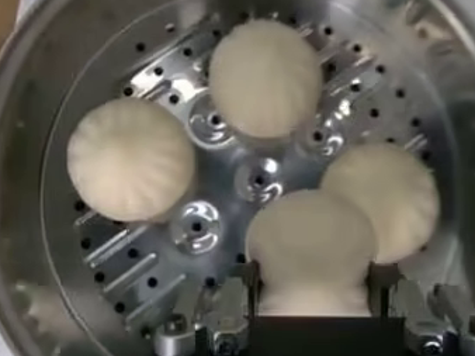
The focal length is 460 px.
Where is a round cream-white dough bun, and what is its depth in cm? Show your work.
Position in the image: (131, 149)
Endpoints: (68, 159), (194, 159)
Span in the image = 194 - 68 = 126 px
Real span: about 7.3 cm
Depth = focal length * real span / span in the image = 460 * 7.3 / 126 = 26.7 cm
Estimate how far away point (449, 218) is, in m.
0.307
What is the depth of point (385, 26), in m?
0.315
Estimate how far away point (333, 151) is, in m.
0.316
